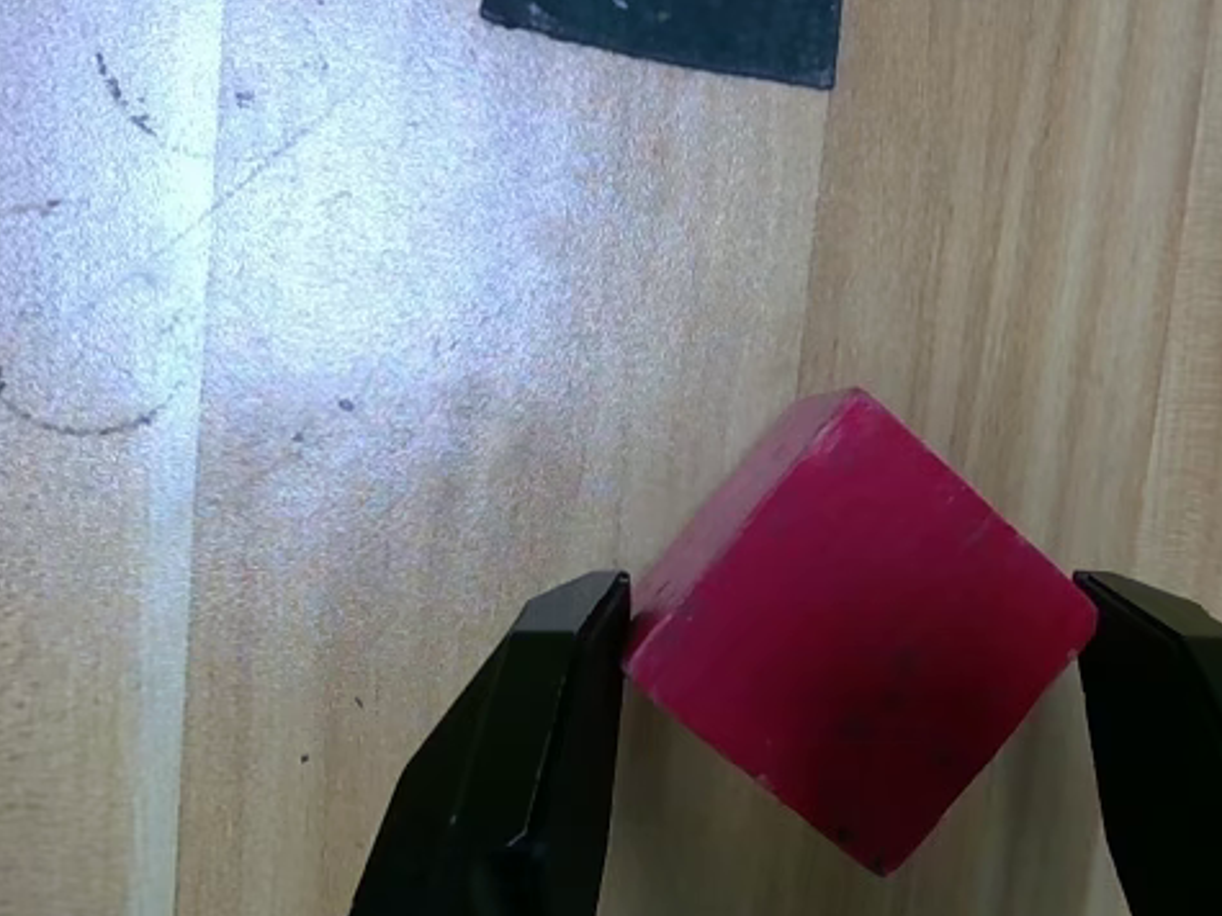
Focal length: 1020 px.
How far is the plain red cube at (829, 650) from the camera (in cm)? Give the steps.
True span ≈ 4.0 cm
Endpoints: (736, 764), (968, 485)
Span in pixels = √((968 − 736)² + (764 − 485)²) = 363 px
Depth = focal length × true span ÷ span in pixels = 1020 × 4.0 ÷ 363 = 11.2 cm
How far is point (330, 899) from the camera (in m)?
0.138
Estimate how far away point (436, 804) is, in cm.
8.5
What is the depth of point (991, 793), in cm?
15.8
